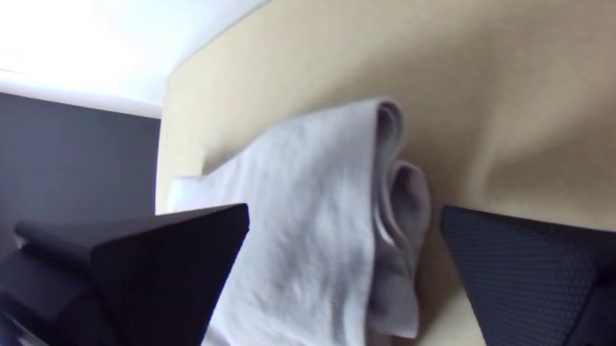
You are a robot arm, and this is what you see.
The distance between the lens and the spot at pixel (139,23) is 34.4 centimetres.
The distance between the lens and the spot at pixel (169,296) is 6.7 centimetres.
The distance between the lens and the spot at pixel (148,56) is 47.5 centimetres.
